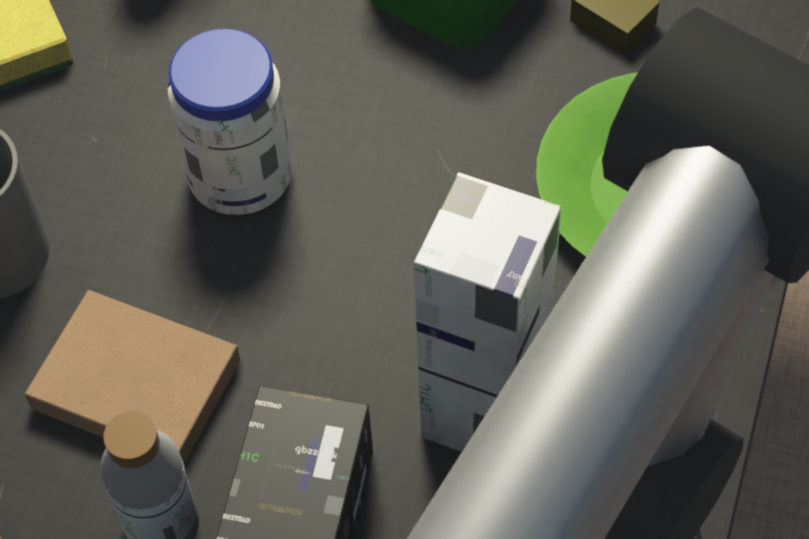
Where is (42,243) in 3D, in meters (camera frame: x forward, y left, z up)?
(1.196, 0.246, 0.017)

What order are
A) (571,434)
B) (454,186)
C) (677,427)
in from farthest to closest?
(454,186), (677,427), (571,434)

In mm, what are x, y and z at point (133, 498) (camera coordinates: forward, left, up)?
(1018, 157, -132)

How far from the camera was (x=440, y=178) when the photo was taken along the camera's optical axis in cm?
123.9

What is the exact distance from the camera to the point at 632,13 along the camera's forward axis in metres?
1.280

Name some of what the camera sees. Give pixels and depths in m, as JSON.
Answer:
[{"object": "box", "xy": [132, 371], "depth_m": 1.139}]

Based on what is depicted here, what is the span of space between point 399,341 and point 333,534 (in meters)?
0.184

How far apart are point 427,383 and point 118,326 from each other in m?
0.224

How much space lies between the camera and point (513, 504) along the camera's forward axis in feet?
2.316

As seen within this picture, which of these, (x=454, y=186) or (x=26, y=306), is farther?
(x=26, y=306)

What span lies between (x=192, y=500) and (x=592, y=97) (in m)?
0.410

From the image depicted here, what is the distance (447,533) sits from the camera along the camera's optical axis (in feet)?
2.318

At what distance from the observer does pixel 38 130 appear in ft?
4.167

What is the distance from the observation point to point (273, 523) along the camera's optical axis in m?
1.030

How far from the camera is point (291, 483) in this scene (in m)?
1.043

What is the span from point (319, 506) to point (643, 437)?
1.129 feet

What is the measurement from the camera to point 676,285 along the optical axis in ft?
2.445

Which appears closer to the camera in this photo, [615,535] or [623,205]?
[623,205]
